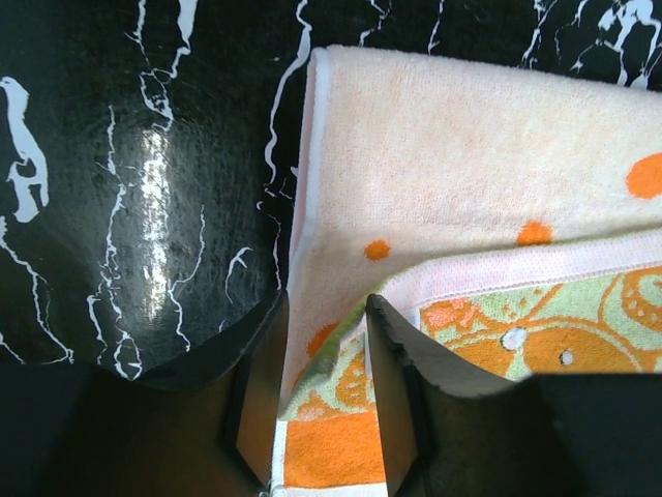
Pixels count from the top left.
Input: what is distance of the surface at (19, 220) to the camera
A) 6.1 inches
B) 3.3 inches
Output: A
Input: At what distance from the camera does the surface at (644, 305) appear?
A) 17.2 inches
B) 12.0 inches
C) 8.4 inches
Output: C
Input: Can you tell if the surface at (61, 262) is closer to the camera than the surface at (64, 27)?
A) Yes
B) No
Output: B
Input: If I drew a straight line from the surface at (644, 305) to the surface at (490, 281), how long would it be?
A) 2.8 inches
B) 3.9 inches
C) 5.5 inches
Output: B
